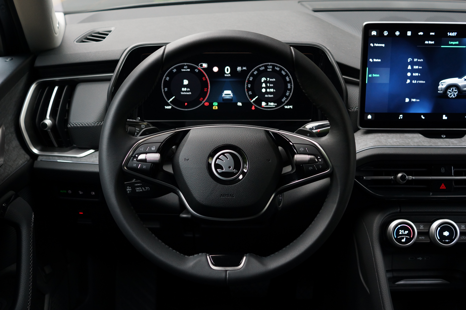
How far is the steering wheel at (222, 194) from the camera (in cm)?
99.0
